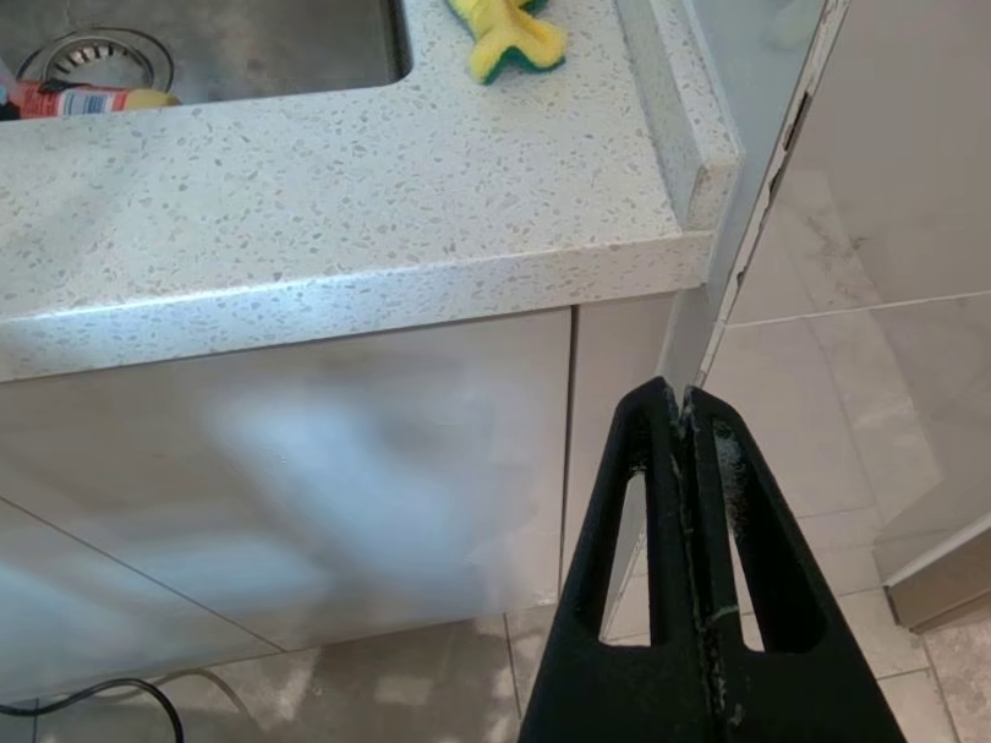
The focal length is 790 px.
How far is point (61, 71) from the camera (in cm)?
64.9
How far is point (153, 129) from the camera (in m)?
0.34
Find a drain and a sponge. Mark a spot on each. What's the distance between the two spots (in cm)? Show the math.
Drain: at (102, 56), depth ~ 65.6 cm
Sponge: at (515, 38), depth ~ 34.5 cm
Difference in the image plane ~ 40.6 cm
Depth difference = 65.6 - 34.5 = 31.1 cm
Distance = sqrt(difference in the image plane**2 + depth difference**2) = sqrt(40.6**2 + 31.1**2) = 51.1 cm
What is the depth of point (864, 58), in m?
0.24
